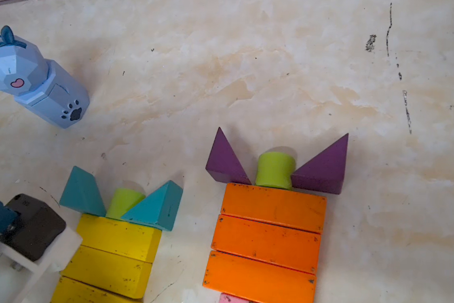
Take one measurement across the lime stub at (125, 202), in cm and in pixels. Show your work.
Physical span ≈ 3.1 cm
Edges: (119, 219), (131, 189)
Span in pixels = √((131 − 119)² + (219 − 189)²) = 32 px
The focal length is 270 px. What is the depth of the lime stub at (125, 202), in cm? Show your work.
Distance from the camera = focal length × physical span ÷ span in pixels = 270 × 3.1 ÷ 32 = 26.2 cm
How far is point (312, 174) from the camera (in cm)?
22.0
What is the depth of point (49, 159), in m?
0.343
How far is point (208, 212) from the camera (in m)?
0.263
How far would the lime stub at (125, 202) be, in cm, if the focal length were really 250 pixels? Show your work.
Distance from the camera = focal length × physical span ÷ span in pixels = 250 × 3.1 ÷ 32 = 24.2 cm
